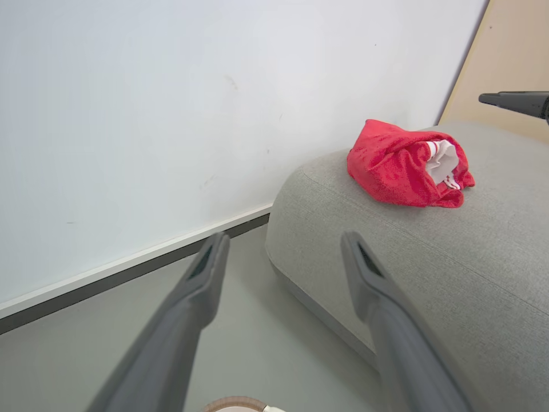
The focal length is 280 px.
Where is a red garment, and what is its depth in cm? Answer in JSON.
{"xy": [395, 158], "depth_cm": 42.5}
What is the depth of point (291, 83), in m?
0.714
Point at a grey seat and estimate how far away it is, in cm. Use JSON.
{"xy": [499, 264], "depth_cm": 36.6}
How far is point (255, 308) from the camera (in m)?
0.663
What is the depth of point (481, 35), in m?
1.205
